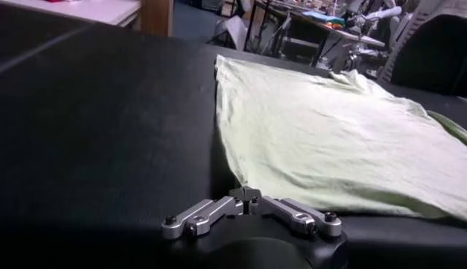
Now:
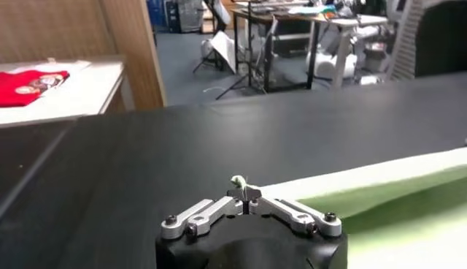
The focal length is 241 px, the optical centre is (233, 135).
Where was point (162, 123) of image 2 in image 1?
[164, 45]
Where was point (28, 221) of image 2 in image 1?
[54, 61]
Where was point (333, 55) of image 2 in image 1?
[331, 66]
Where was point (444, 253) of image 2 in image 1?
[323, 145]
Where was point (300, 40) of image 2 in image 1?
[309, 48]
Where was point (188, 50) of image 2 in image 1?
[202, 25]
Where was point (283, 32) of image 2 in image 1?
[296, 36]
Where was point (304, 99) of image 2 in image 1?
[281, 65]
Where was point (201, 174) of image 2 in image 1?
[184, 76]
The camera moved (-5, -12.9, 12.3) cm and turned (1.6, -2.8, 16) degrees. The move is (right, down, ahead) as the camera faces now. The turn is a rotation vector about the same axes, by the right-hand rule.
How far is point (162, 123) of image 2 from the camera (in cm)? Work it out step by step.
In image 1: (164, 45)
Lens distortion: small
With the camera's turn undone = (164, 45) rotated by (-1.6, 2.8, -16) degrees = (156, 74)
Parallax in y = 74 - 123 = -49 px
Pixels from centre = 74 - 135 = -61 px
Depth = (focal length * move down - pixels from centre * move ahead) / parallax = (241 * (-12.9) - (-61) * 12.3) / (-49) = (-3108.9 - (-750.3)) / (-49) = -2358.6 / (-49) = 48.1 cm
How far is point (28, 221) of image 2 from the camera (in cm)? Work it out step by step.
In image 1: (54, 61)
Lens distortion: small
With the camera's turn undone = (54, 61) rotated by (-1.6, 2.8, -16) degrees = (61, 119)
Parallax in y = 119 - 221 = -102 px
Pixels from centre = 119 - 135 = -16 px
Depth = (focal length * move down - pixels from centre * move ahead) / parallax = (241 * (-12.9) - (-16) * 12.3) / (-102) = (-3108.9 - (-196.8)) / (-102) = -2912.1 / (-102) = 28.6 cm
